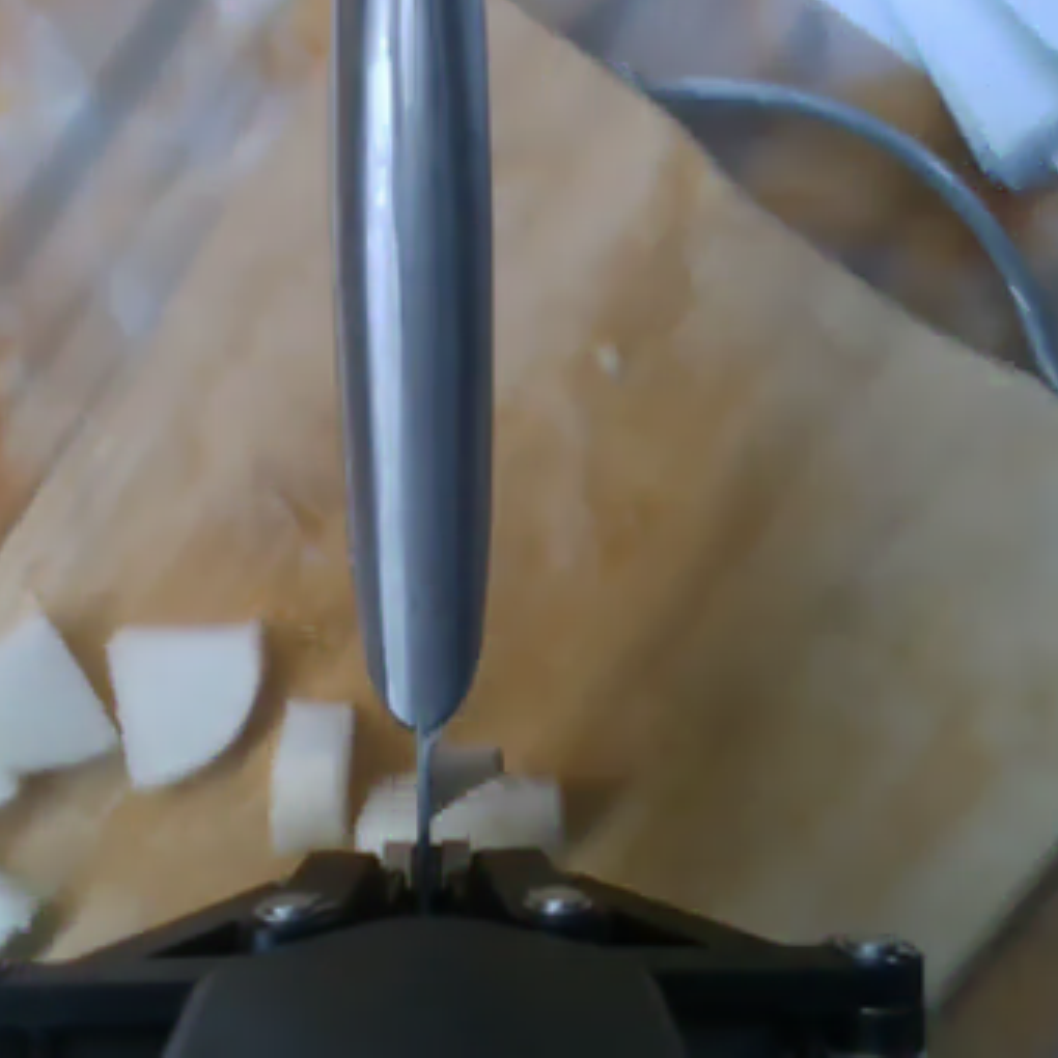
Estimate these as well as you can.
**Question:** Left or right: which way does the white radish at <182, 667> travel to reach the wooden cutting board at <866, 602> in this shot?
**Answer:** Right.

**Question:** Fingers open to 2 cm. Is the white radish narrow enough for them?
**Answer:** No.

